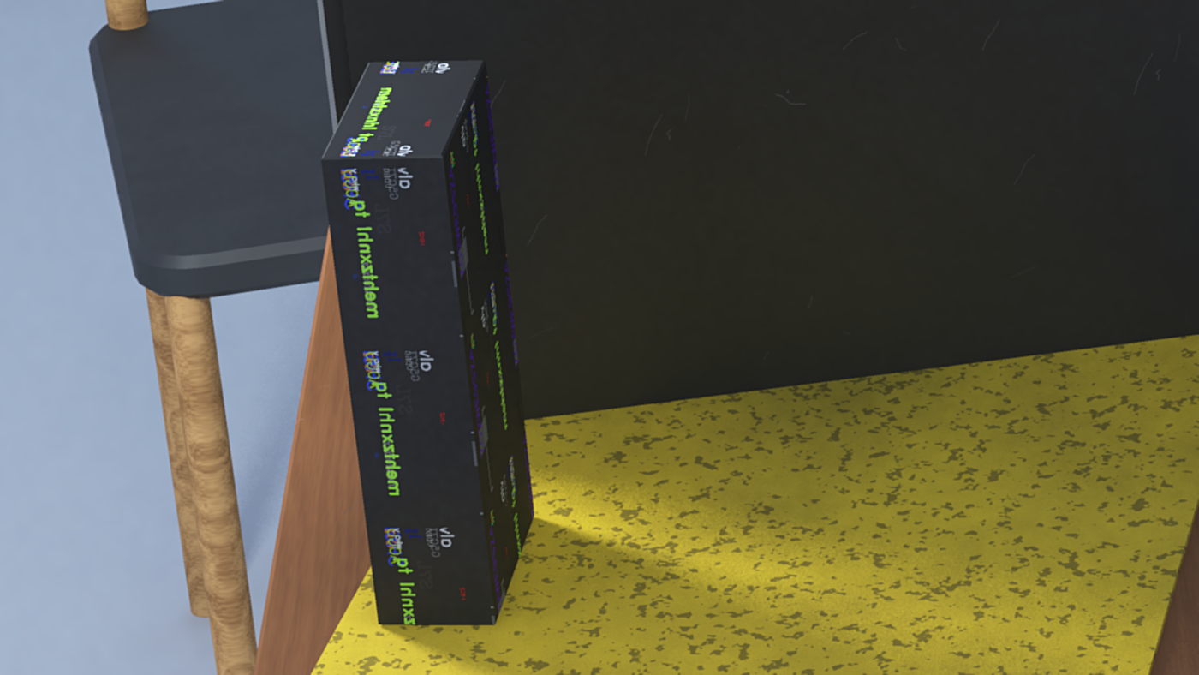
Q1. Depth reading at the box seen at (x=429, y=341)? Tell me briefly.
A1. Close to 1.81 meters.

Q2. I'd like to know the distance between the box seen at (x=429, y=341) and the surface at (x=1139, y=319). Tell me briefly.
A2. Around 0.33 meters, point to point.

Q3. The surface at (x=348, y=338) and the surface at (x=1092, y=209): distance? Tell me briefly.
A3. The distance is about 0.32 meters.

